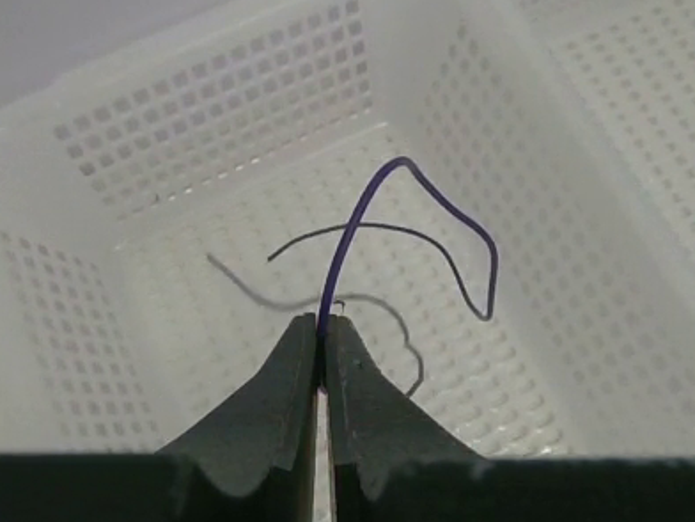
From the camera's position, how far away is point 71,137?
13.37 inches

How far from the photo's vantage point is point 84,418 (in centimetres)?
30.1

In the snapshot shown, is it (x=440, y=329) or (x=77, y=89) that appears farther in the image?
(x=440, y=329)

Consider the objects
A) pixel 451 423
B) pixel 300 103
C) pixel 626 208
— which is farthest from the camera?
pixel 300 103

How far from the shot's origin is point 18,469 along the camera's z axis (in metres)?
0.033

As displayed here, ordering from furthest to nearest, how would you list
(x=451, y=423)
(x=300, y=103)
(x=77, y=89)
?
1. (x=300, y=103)
2. (x=451, y=423)
3. (x=77, y=89)

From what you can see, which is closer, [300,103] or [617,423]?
[617,423]

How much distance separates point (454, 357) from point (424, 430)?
294 mm

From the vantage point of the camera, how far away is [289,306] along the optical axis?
38.7 cm

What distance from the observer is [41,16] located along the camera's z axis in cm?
30.0

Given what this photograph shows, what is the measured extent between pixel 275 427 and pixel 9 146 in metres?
0.290

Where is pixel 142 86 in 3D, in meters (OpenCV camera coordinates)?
(-0.101, -0.086, 0.337)

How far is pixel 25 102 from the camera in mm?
327

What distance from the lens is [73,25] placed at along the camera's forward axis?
0.311 m

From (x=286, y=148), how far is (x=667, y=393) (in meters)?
0.237

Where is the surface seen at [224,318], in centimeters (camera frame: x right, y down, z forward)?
(-6.9, 3.2, 38.6)

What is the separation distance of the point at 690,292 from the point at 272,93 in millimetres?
227

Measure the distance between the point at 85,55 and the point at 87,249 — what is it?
0.326 feet

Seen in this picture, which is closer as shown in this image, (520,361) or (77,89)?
(77,89)

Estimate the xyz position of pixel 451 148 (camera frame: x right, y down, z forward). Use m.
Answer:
(0.058, -0.063, 0.389)

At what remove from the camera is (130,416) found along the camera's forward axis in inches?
13.20

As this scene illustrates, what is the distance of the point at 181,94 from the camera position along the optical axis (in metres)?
0.350

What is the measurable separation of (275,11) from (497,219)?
157mm
